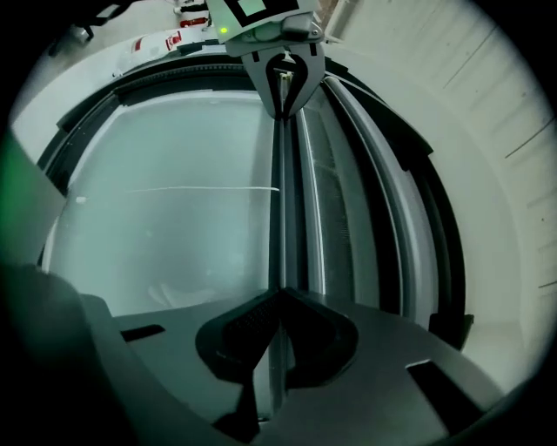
Out of the spot at column 239, row 231 and the spot at column 224, row 154, closest to the camera is the spot at column 239, row 231.
In this image, the depth of the spot at column 240, row 152 is roughly 21.6 centimeters.
The camera depth at the spot at column 200, row 158 is 19.4 centimeters.
From the lens, the spot at column 181, row 143 is about 19.6 centimeters away.
The distance from the camera to the spot at column 173, row 276 comes out to 13.3 centimeters.
The picture puts the spot at column 381, row 167 at a depth of 13.7 centimeters.
The vector from the spot at column 173, row 276 to the spot at column 239, row 231 has a length of 10.6 centimeters.
The direct distance between the spot at column 200, row 158 and the spot at column 240, row 152 works out to 7.2 centimeters.
